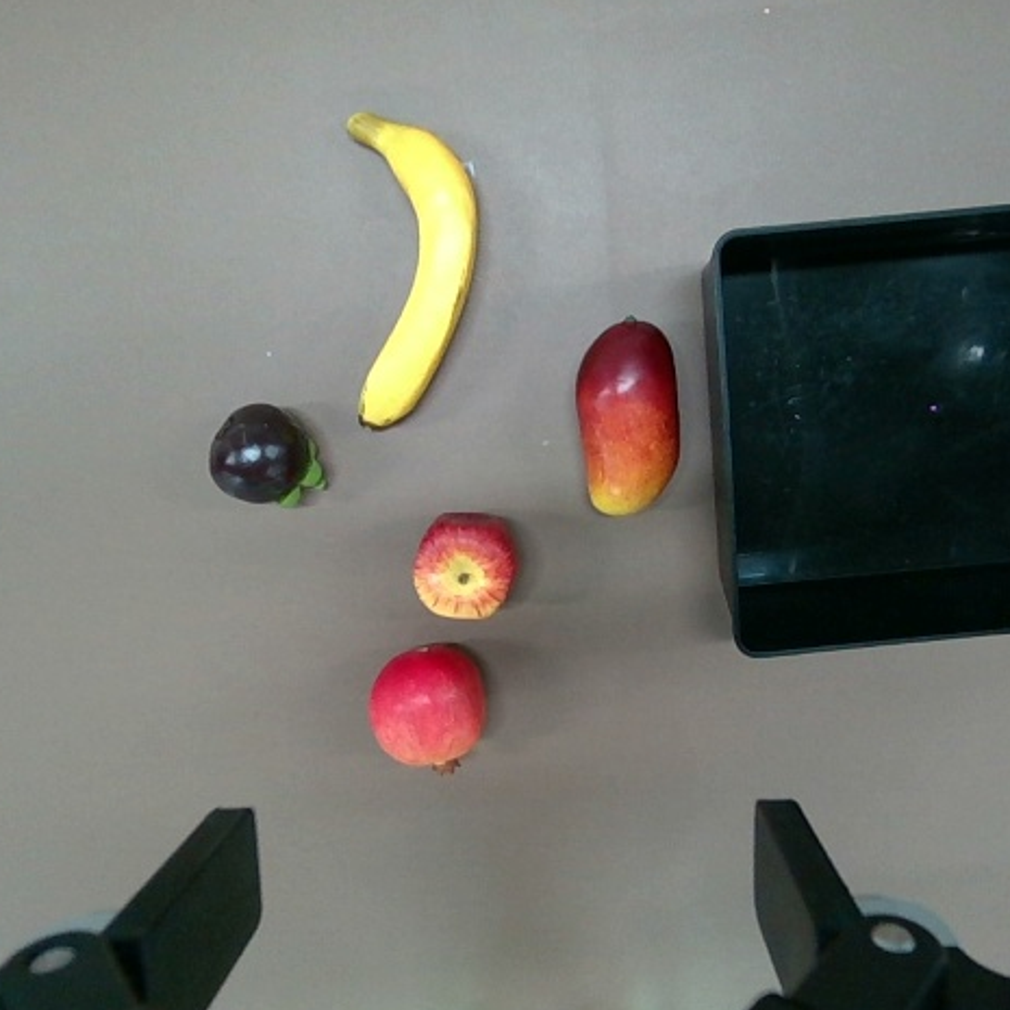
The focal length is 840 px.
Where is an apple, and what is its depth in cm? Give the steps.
Pixel: (465, 567)
Edges: (465, 513), (465, 620)
Span in pixels = 620 - 513 = 107 px
Physical span ≈ 6.6 cm
Distance = focal length * physical span / span in pixels = 840 * 6.6 / 107 = 51.8 cm
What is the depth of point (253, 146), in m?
0.52
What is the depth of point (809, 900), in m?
0.12
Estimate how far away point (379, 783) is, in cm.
61.6
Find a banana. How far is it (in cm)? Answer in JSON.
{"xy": [422, 263], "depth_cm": 50.1}
